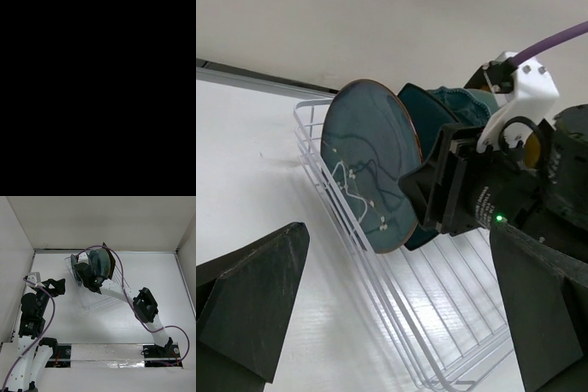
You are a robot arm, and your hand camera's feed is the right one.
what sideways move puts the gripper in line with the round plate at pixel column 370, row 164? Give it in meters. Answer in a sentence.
To be in line with the round plate at pixel column 370, row 164, the fingertips should slide 0.043 meters to the left.
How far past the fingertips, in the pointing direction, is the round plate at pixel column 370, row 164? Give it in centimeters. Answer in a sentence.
Ignoring sideways offset, the round plate at pixel column 370, row 164 is ahead of the fingertips along the gripper's axis by 19.9 centimeters.
